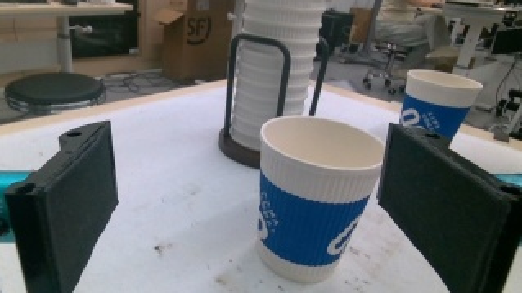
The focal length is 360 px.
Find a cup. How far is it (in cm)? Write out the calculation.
Pixel: (329, 153)
Edges: (318, 281), (323, 119)
Span in pixels = sqrt((323 - 318)^2 + (281 - 119)^2) = 162 px
True span ≈ 10.8 cm
Depth = focal length * true span / span in pixels = 360 * 10.8 / 162 = 24.0 cm
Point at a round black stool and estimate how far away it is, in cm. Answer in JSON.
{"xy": [56, 92], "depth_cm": 114.2}
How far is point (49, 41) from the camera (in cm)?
187.4
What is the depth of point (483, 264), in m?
0.067
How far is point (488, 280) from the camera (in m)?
0.067
